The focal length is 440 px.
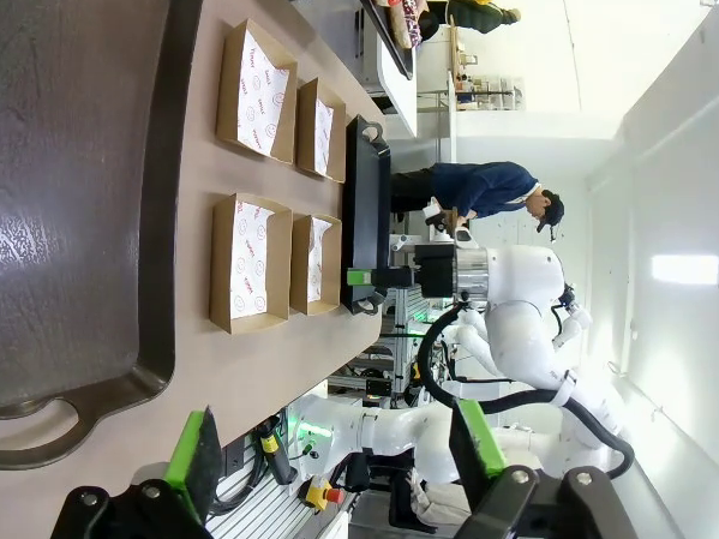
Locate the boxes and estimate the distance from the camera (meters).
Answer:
[258, 90], 0.492 meters

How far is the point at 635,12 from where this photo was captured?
3152mm

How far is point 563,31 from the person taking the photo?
11.571 ft

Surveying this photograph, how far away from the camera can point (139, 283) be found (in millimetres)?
326

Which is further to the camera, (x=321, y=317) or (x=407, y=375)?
(x=407, y=375)

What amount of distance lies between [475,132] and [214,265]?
3.92 metres

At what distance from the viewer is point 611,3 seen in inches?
127.73

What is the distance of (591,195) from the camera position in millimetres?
4233

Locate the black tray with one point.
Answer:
(365, 205)

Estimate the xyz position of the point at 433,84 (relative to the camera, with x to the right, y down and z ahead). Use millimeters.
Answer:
(755, -1862, 4078)

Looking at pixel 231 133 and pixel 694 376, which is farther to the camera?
pixel 694 376

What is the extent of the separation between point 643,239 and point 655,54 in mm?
1908

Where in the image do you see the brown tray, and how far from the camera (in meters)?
(78, 192), 0.259 meters

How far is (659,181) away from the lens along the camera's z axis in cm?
281.1

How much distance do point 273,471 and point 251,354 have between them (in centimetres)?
44.5

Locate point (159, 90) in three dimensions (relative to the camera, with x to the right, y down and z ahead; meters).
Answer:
(-0.171, -0.153, 0.323)

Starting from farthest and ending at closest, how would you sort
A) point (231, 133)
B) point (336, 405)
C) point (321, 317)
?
point (336, 405), point (321, 317), point (231, 133)

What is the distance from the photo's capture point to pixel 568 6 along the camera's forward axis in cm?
344.4

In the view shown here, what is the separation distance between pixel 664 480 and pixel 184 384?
342.6 centimetres

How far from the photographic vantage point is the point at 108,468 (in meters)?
0.28
